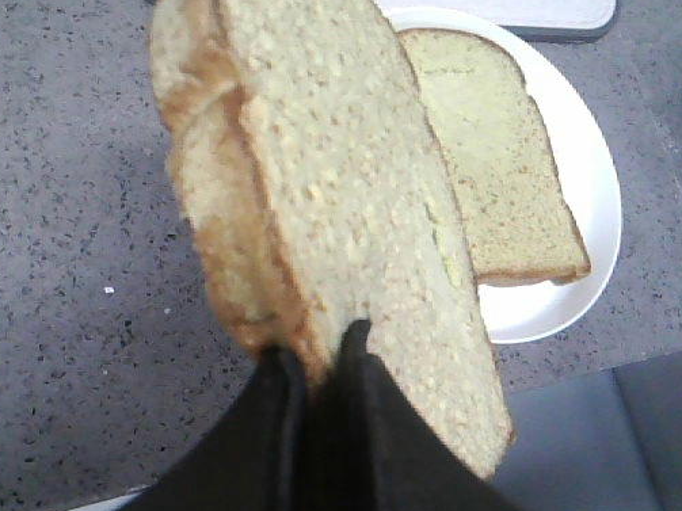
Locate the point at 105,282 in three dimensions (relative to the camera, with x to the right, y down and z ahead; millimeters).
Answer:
(-95, 11, 267)

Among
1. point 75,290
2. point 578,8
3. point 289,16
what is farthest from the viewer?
point 578,8

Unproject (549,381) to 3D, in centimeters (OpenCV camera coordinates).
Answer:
(10.4, 6.3, 33.6)

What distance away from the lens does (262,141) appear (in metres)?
0.112

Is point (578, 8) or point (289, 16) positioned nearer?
point (289, 16)

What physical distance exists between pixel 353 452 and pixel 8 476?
0.616 feet

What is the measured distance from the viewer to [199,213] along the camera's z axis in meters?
0.115

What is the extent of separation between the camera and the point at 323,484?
112mm

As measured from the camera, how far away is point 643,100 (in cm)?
43.3

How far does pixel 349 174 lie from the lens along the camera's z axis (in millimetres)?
136

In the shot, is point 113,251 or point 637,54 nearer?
point 113,251

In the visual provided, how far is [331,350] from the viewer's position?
0.386ft

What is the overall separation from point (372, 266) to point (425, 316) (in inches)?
1.07

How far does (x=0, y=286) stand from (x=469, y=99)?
234mm

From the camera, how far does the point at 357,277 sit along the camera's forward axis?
0.132 m

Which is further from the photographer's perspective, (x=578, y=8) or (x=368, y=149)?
(x=578, y=8)

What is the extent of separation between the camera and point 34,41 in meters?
0.286

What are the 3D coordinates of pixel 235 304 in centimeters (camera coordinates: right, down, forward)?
(-1.8, 0.9, 11.6)

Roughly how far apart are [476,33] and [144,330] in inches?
9.32

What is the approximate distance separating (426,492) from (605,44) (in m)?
0.429

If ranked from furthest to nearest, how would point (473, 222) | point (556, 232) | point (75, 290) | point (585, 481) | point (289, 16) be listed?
point (585, 481) > point (556, 232) > point (473, 222) > point (75, 290) > point (289, 16)

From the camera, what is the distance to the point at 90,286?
26.4 centimetres

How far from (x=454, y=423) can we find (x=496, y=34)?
0.884ft
